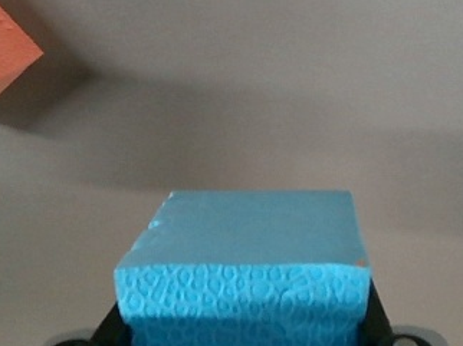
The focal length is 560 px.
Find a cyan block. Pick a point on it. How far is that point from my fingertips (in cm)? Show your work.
Where the fingertips would meet: at (252, 293), depth ≈ 16.4 cm
Cyan block: at (243, 286), depth ≈ 12.5 cm
Ahead = object depth - fingertip depth = 12.5 - 16.4 = -3.9 cm
Right of the fingertips ≈ 0.1 cm
Down from the fingertips ≈ -1.6 cm
Straight-line distance = sqrt(ahead^2 + right^2 + down^2) = sqrt((-3.9)^2 + 0.1^2 + (-1.6)^2) = 4.2 cm
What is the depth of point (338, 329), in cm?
12.5
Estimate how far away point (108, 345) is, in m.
0.120
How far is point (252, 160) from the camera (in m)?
0.312
